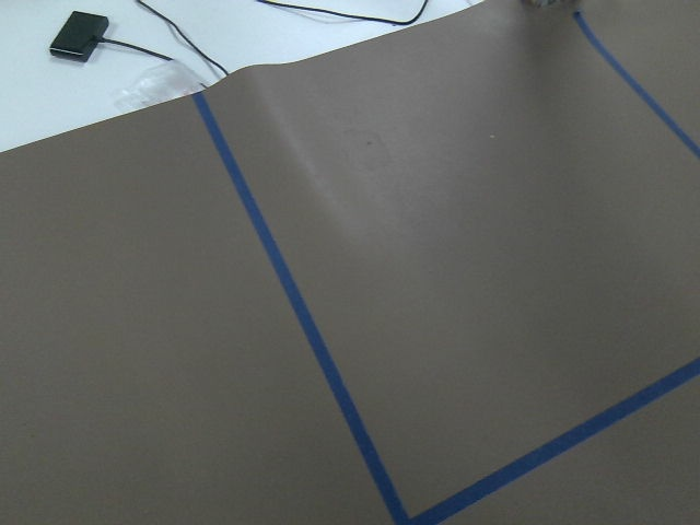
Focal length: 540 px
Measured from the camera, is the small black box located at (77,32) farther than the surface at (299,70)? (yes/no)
yes
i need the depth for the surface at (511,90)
about 0.531 m
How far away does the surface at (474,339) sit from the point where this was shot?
about 0.409 m
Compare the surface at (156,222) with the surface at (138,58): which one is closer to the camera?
the surface at (156,222)
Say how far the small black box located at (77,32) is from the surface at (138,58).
about 0.082 m
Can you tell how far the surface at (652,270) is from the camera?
about 0.447 m
